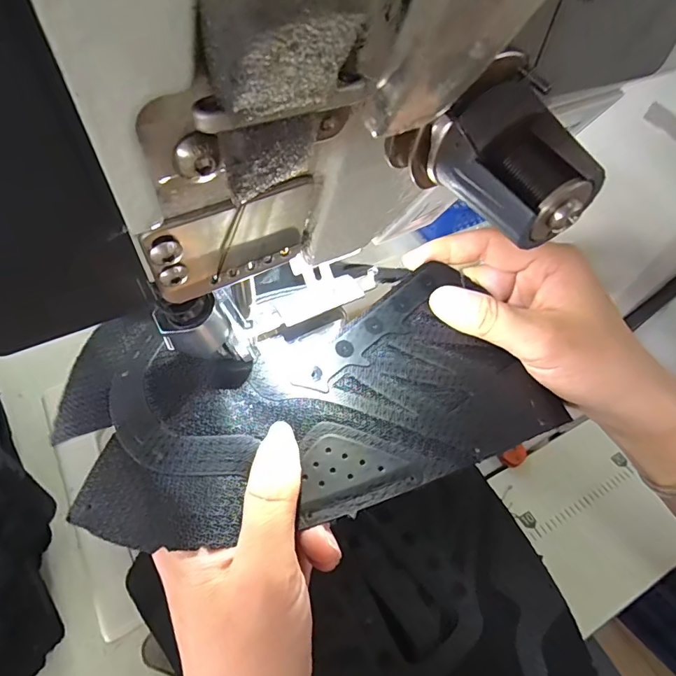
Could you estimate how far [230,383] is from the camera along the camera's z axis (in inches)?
7.80

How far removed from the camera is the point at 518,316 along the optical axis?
214 millimetres

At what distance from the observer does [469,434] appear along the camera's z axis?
20.0 centimetres

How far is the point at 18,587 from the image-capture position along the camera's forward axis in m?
0.262

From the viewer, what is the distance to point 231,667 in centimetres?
14.8

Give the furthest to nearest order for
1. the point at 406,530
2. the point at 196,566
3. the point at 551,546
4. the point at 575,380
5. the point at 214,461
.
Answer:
1. the point at 551,546
2. the point at 406,530
3. the point at 575,380
4. the point at 214,461
5. the point at 196,566

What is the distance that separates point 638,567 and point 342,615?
0.221 metres

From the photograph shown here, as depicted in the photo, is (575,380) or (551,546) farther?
(551,546)

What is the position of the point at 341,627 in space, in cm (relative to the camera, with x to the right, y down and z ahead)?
(0.2, 16.0, 25.3)

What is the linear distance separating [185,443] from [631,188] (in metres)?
0.304

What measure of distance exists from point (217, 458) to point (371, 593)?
148 millimetres

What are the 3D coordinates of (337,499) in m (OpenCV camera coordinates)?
(0.000, 0.064, 0.181)

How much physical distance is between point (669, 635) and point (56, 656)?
1096 mm

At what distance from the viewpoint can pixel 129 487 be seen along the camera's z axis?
0.178m

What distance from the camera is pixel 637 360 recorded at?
8.54 inches

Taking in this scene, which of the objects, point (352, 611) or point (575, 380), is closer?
point (575, 380)

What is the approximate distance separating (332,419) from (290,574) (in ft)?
0.200

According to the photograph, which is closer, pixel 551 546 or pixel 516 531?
pixel 516 531

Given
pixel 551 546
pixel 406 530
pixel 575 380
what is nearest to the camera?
pixel 575 380

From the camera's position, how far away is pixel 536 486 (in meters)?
0.358

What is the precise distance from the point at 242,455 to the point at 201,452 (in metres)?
0.016

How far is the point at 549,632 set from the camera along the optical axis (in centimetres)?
26.2

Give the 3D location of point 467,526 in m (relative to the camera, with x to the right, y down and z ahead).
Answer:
(0.082, 0.120, 0.290)
